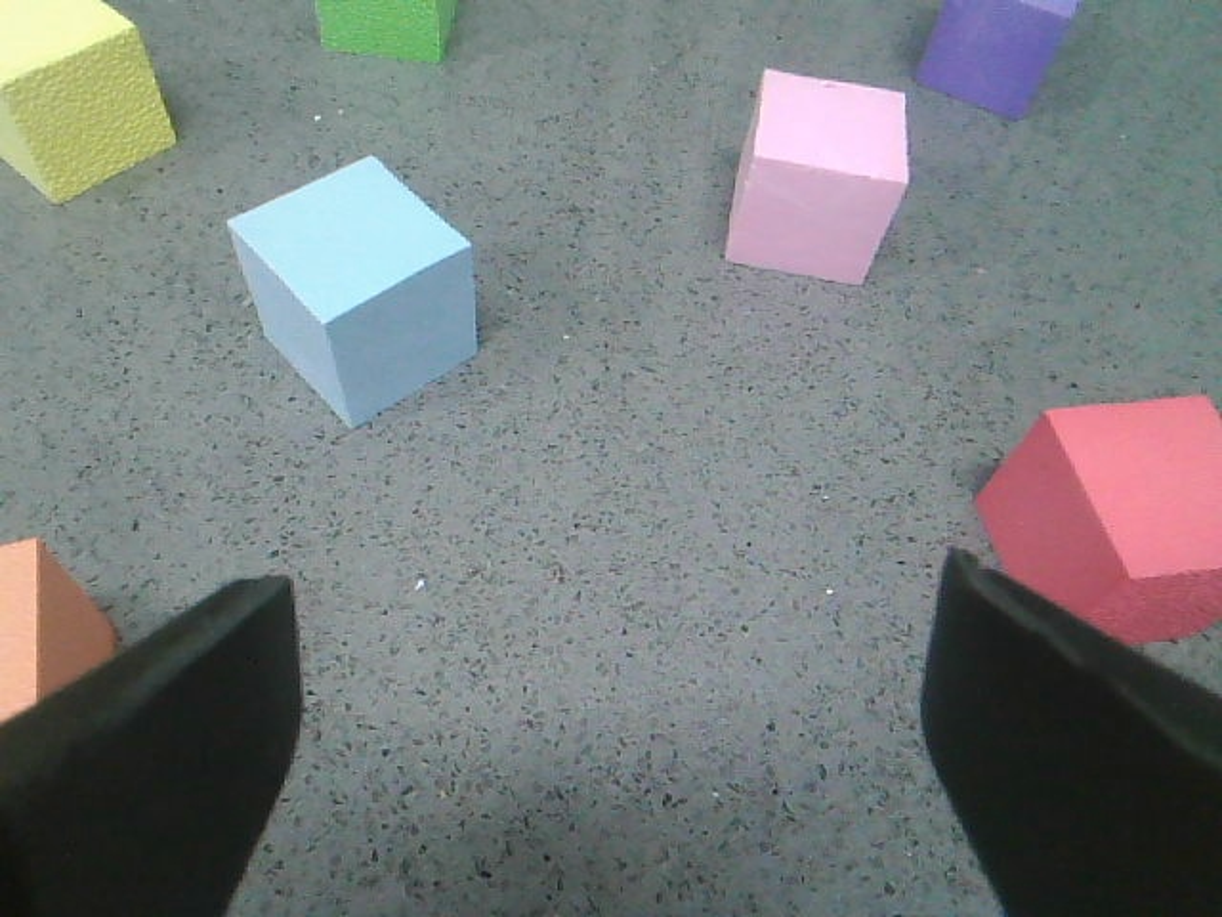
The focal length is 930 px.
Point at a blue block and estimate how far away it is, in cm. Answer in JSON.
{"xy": [356, 289], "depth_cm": 31.1}
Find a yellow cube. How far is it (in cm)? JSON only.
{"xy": [73, 94], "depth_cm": 38.1}
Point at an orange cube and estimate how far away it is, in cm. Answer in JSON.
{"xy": [41, 627], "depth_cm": 24.0}
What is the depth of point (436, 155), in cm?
44.4
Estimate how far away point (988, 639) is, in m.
0.090
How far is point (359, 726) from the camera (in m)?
0.288
